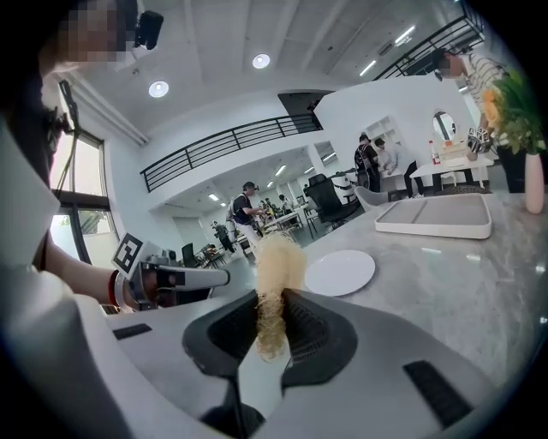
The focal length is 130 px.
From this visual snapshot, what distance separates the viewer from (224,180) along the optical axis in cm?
353.8

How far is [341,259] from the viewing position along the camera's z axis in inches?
11.18

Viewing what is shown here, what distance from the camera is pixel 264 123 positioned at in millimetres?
3310

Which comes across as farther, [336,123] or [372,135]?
[336,123]

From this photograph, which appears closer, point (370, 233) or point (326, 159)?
point (370, 233)

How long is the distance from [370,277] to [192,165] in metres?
4.032

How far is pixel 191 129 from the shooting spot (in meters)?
2.852

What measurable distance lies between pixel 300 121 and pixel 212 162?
10.005ft

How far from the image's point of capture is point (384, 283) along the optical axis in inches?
6.54

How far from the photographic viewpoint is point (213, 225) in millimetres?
4819

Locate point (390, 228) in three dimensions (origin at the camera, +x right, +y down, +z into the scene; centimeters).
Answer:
(30.4, 1.3, 27.4)

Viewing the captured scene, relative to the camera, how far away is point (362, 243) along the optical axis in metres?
0.309

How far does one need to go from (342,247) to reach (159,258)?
0.412 m

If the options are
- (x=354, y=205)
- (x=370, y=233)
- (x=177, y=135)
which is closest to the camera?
(x=370, y=233)

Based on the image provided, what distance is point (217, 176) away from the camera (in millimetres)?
3120

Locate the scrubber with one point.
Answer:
(276, 267)

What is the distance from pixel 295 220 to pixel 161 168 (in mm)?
4101

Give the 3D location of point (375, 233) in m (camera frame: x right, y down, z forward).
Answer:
(0.291, 0.029, 0.317)
